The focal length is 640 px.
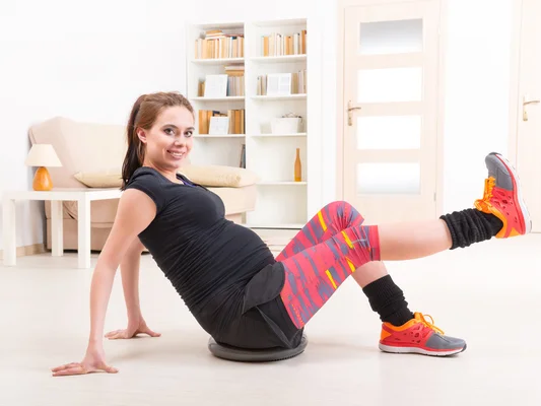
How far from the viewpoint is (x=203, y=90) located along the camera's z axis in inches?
258

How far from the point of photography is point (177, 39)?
6.32m

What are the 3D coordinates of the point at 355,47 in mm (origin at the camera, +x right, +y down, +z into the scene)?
(837, -1530, 6264)

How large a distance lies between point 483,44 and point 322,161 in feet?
6.08

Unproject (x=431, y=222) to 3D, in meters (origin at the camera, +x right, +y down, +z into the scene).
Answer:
(0.38, 0.05, 1.52)

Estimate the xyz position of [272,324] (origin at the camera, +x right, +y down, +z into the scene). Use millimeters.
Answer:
(5, 299, 1571)

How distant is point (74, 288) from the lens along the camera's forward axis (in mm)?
2895

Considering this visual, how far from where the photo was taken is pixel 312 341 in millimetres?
1925

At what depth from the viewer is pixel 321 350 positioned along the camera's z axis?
181 centimetres

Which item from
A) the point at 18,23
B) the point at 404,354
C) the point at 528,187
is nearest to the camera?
the point at 404,354

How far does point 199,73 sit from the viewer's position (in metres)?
6.60

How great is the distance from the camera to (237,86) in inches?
250

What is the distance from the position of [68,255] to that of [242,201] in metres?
1.32

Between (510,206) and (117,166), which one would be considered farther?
(117,166)

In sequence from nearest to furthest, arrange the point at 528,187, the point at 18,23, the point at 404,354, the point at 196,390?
the point at 196,390, the point at 404,354, the point at 18,23, the point at 528,187

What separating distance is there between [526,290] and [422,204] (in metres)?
3.37

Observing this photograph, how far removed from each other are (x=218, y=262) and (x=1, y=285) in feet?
5.87

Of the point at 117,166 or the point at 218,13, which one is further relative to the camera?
the point at 218,13

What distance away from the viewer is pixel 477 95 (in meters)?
5.98

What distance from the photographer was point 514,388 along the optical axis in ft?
4.79

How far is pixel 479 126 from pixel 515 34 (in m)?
0.88

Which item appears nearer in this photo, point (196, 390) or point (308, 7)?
point (196, 390)

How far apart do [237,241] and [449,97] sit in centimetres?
490
